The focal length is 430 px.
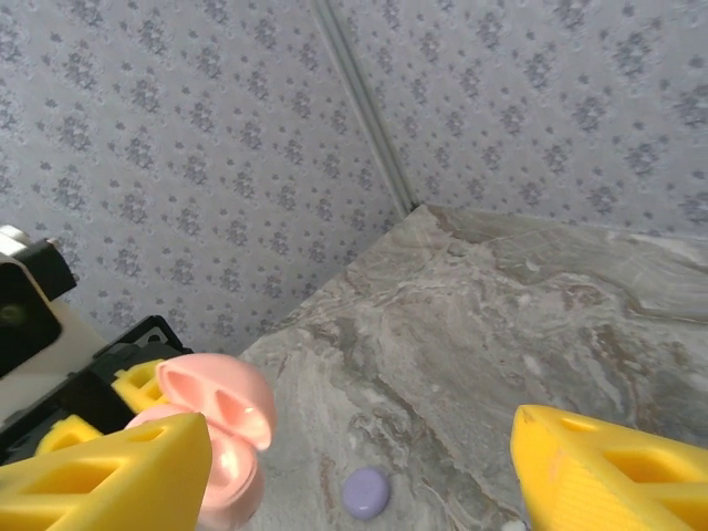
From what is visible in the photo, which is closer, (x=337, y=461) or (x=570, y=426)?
(x=570, y=426)

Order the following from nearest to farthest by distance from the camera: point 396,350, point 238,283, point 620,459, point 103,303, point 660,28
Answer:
point 620,459, point 660,28, point 396,350, point 103,303, point 238,283

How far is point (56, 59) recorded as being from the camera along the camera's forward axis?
0.59 metres

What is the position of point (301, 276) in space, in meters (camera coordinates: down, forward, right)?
(0.020, 0.876, -0.109)

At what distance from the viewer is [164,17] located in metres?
0.65

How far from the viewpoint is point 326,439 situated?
52.5 cm

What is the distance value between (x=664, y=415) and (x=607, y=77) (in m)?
0.38

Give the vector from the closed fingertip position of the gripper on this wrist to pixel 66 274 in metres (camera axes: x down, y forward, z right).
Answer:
(-0.032, 0.088, -0.123)

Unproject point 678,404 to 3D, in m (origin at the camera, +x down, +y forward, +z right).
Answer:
(0.125, 0.385, 0.291)

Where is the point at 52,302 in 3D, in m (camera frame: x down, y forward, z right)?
(0.016, 0.182, -0.129)

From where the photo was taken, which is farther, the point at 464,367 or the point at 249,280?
the point at 249,280

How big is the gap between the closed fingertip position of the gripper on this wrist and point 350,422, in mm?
466

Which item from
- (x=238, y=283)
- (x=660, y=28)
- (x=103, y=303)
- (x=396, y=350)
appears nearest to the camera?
(x=660, y=28)

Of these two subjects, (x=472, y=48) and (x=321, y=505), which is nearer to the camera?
(x=321, y=505)

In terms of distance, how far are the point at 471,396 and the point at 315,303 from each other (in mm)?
371

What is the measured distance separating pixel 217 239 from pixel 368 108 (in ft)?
1.30

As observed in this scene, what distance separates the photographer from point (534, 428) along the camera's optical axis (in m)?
0.08

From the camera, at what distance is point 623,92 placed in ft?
1.66

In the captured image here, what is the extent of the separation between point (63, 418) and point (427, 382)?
0.43 metres

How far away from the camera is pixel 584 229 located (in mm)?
633

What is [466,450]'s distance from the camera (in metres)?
0.44

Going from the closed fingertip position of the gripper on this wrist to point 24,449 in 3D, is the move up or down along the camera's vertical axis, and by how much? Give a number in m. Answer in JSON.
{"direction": "down", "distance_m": 0.031}

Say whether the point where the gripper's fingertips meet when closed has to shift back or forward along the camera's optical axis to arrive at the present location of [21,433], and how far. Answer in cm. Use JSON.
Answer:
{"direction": "forward", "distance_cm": 7.3}

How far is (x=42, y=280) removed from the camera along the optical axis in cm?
17.3

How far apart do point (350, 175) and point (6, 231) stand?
0.74m

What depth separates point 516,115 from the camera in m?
0.64
